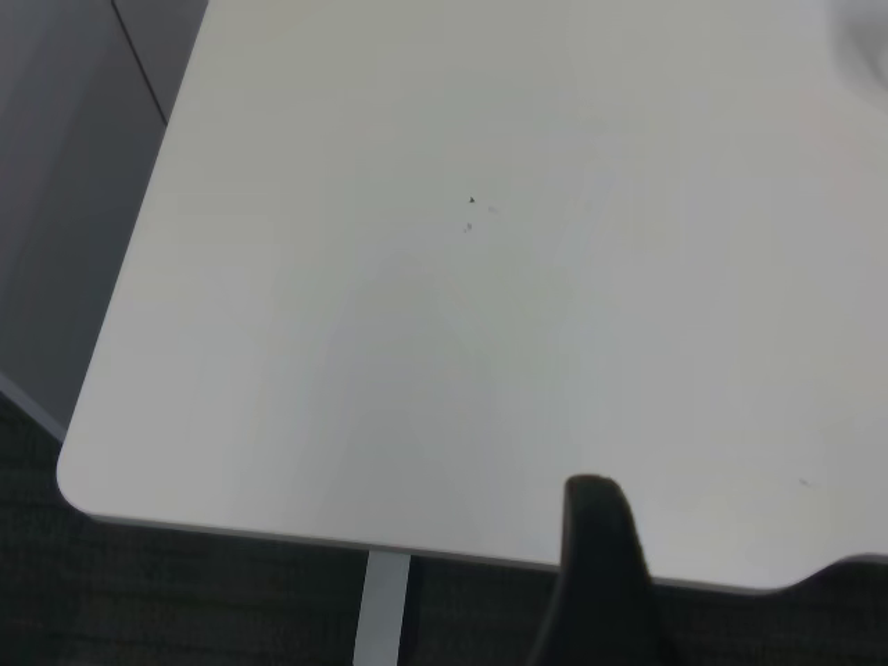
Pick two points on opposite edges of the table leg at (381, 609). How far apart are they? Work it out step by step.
Real span ≈ 6.0 cm
Edge pixels: (361, 607), (402, 612)
Span in the image = sqrt((402 - 361)^2 + (612 - 607)^2) = 41 px
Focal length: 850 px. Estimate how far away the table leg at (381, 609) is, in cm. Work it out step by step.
Depth = focal length * real span / span in the image = 850 * 6.0 / 41 = 124.4 cm
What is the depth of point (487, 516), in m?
0.47
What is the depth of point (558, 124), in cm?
58.9
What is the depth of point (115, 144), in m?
1.03
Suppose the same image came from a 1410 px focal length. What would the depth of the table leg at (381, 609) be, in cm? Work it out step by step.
Depth = focal length * real span / span in the image = 1410 * 6.0 / 41 = 206.3 cm
